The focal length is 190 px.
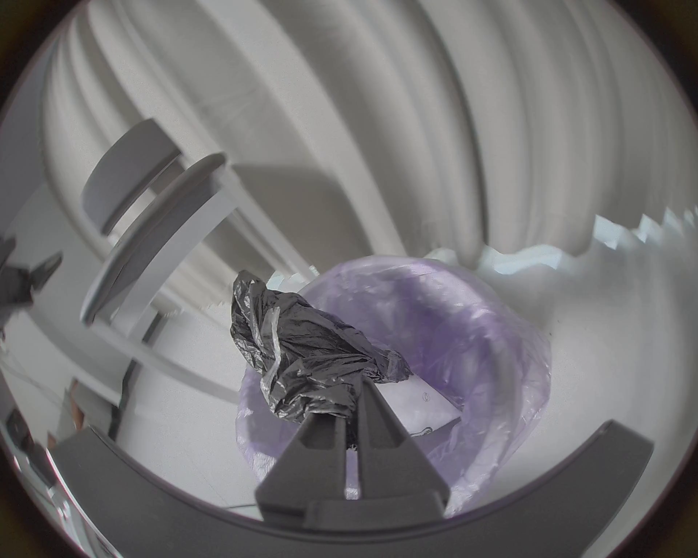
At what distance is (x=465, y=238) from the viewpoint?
317 millimetres

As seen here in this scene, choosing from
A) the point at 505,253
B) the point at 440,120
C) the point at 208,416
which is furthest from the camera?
the point at 208,416

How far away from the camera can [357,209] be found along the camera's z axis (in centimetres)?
40.0

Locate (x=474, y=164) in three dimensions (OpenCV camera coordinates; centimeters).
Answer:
(19.4, -17.7, 22.9)

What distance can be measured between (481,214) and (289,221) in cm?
39.7

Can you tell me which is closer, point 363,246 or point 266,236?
point 266,236

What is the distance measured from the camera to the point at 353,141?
257mm

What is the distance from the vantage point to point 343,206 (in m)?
0.432

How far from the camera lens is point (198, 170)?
0.205 m

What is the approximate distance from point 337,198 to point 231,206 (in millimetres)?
238

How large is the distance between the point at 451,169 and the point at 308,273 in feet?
1.065

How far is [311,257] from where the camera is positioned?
48.0 cm

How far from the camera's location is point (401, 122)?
0.838 ft

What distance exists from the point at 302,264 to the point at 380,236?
0.184 meters

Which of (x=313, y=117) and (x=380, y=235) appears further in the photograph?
(x=380, y=235)

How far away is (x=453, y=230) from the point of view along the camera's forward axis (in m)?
0.345

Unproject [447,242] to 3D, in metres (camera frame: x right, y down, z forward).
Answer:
(0.238, -0.090, 0.417)

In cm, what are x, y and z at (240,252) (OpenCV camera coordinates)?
(-40.7, -10.3, 65.0)

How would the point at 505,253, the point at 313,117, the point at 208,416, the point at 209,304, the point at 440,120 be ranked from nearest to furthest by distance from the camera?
the point at 440,120, the point at 313,117, the point at 505,253, the point at 208,416, the point at 209,304

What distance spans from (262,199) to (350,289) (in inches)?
12.01

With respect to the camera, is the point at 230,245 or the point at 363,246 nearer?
the point at 363,246

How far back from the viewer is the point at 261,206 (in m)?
0.370

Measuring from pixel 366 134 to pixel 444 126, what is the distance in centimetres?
12.4
